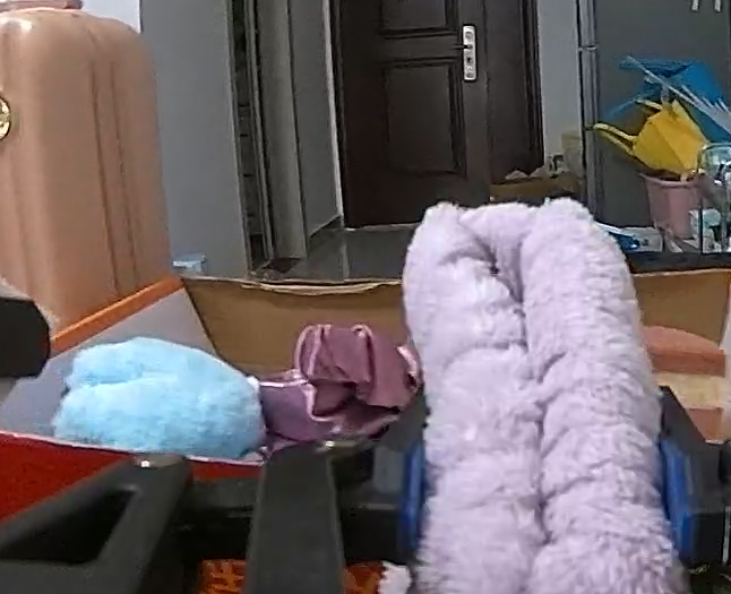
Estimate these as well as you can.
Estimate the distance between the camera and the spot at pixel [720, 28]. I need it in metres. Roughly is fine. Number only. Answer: 2.6
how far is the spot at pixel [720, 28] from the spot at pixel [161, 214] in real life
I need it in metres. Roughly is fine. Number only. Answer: 2.6
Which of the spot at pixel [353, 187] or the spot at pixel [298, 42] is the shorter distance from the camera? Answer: spot at pixel [298, 42]
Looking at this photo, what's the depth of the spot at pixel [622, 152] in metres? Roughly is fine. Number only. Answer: 2.7
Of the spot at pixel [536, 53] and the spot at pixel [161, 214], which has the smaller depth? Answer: spot at pixel [161, 214]
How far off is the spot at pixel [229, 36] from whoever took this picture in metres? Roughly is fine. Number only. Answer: 3.4
